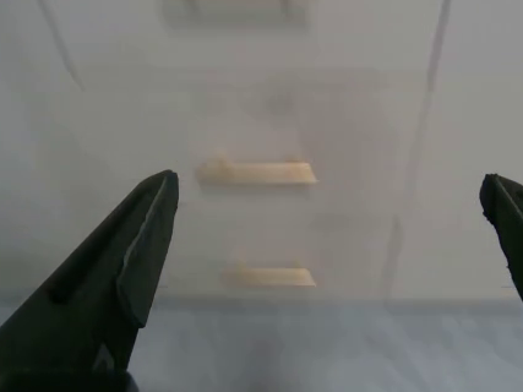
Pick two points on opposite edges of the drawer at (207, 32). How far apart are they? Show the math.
Physical size: about 39.6 cm
Edge pixels: (58, 32), (432, 32)
Apparent size = 432 - 58 = 374 px
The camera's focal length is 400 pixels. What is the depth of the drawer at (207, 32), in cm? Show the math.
Depth = focal length * physical size / apparent size = 400 * 39.6 / 374 = 42.4 cm
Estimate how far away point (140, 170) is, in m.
0.56
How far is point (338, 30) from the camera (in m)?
0.42
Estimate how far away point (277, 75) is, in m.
0.46
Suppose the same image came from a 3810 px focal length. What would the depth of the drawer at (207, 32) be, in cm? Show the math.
Depth = focal length * physical size / apparent size = 3810 * 39.6 / 374 = 403.4 cm
